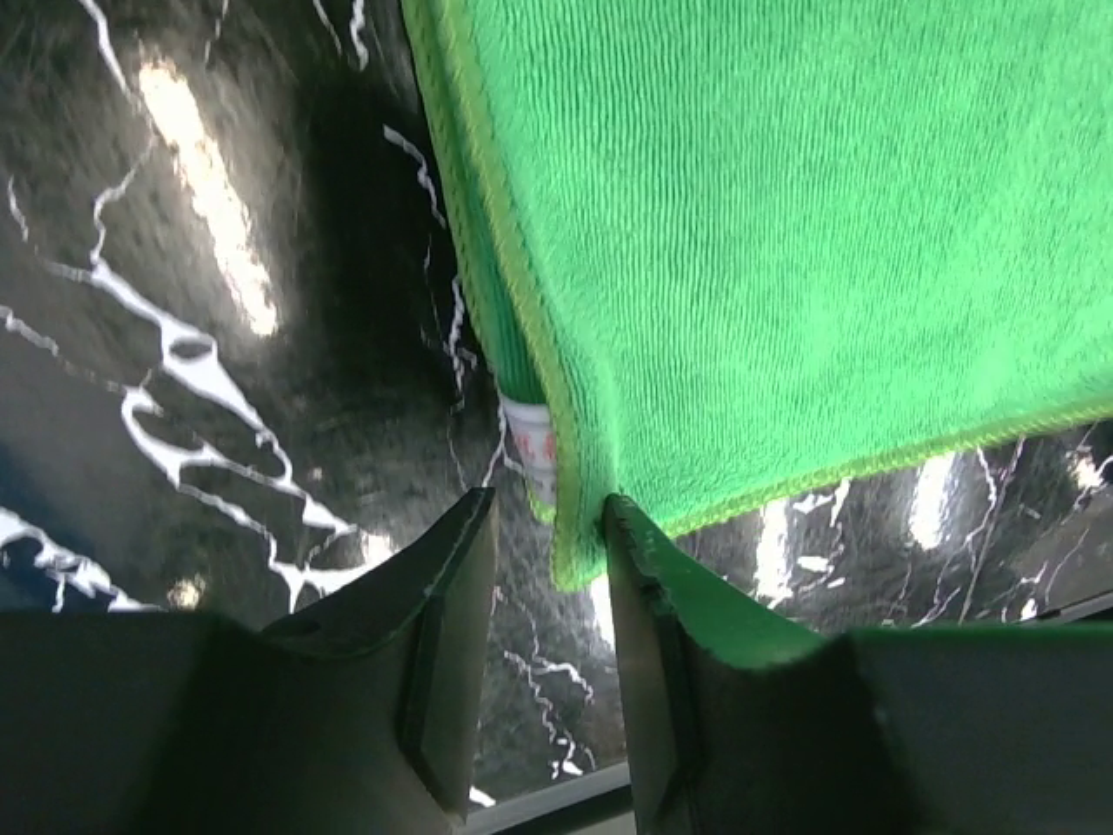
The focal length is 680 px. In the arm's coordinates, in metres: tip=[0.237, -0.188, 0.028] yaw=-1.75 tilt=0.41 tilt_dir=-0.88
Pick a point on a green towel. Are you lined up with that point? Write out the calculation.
Green towel: at (786, 244)
Where the gripper would land: (550, 511)
Offset right in the picture ~ 0.055 m
Offset up in the picture ~ 0.053 m
Picture right, in the arm's axes = (cos(yaw), sin(yaw)) = (cos(-1.75), sin(-1.75)) = (-0.178, -0.984)
Picture up, in the arm's axes = (-sin(yaw), cos(yaw)) = (0.984, -0.178)
Move = offset right * picture right + offset up * picture up = 0.055 * (-0.178, -0.984) + 0.053 * (0.984, -0.178) = (0.042, -0.064) m
Target = tip + move = (0.237, -0.188) + (0.042, -0.064) = (0.279, -0.252) m
Distance to move = sqrt(0.042**2 + (-0.064)**2) = 0.077 m
Lined up (within 0.02 m)? 0.077 >= 0.02, so no
